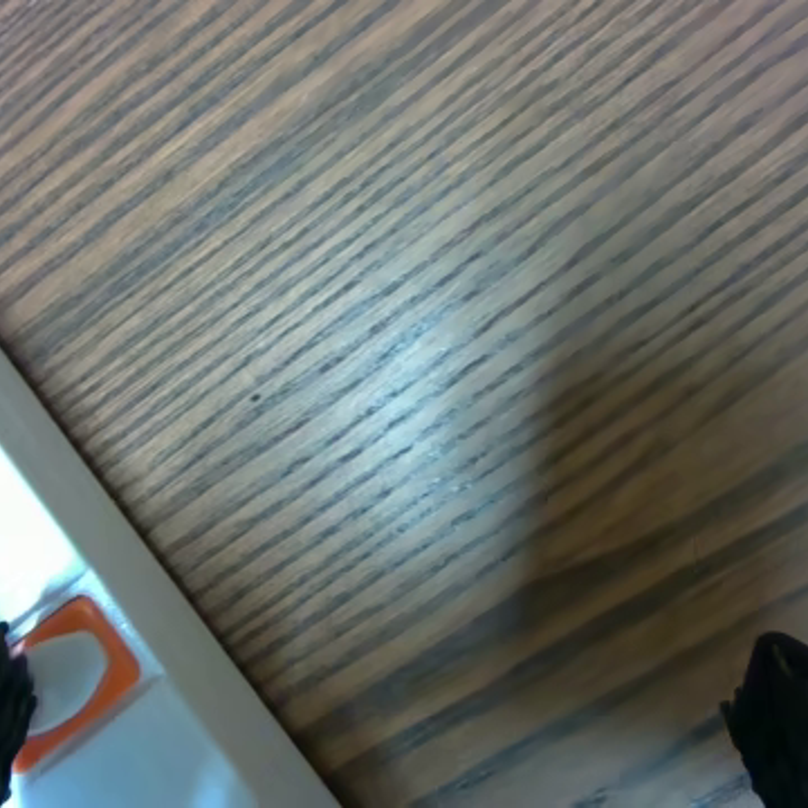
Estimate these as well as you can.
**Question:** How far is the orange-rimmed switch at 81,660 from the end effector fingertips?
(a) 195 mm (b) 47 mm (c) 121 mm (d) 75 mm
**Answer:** (b)

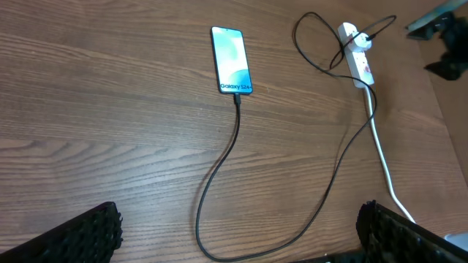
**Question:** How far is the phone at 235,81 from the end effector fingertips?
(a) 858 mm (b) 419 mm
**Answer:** (b)

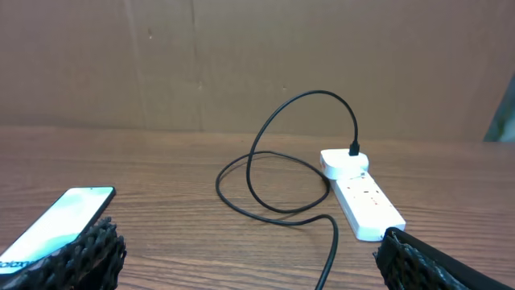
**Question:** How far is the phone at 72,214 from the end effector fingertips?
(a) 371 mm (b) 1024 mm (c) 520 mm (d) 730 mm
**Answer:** (a)

